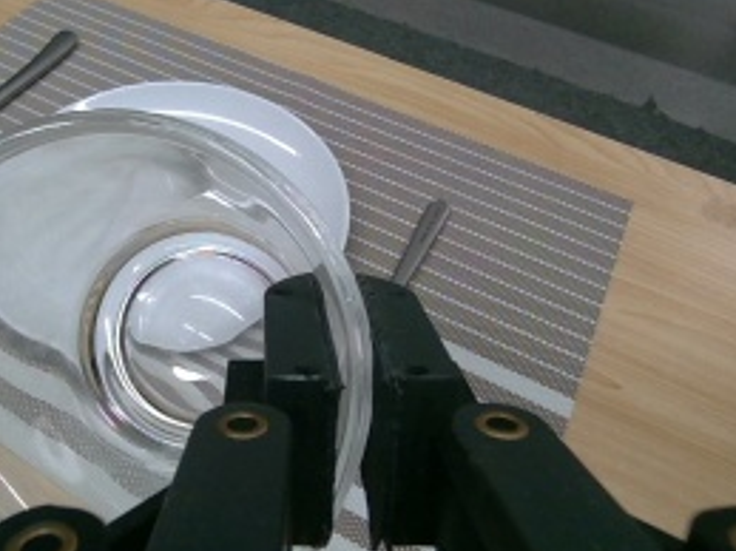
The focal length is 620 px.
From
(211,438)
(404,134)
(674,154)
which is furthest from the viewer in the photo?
(674,154)

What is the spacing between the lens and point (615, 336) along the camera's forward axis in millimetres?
344

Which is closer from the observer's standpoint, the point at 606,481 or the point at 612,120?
the point at 606,481

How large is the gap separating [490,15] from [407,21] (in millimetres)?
207

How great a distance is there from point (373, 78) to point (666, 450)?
0.290 meters

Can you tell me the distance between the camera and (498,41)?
149.3 centimetres

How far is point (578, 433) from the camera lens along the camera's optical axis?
308mm

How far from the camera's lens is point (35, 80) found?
1.279ft

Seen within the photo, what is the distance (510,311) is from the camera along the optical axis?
343mm

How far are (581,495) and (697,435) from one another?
0.294 m

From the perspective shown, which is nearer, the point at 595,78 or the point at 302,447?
the point at 302,447

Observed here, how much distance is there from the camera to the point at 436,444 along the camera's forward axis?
0.080 metres

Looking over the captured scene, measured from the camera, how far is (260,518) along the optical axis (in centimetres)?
5.6

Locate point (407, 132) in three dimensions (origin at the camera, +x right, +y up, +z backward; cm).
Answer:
(2.4, 9.4, -41.3)

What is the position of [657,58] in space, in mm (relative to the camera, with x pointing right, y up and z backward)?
(656, 500, -1532)

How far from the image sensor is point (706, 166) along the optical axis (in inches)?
52.51

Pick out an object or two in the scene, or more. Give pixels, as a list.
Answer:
- glass [106, 330]
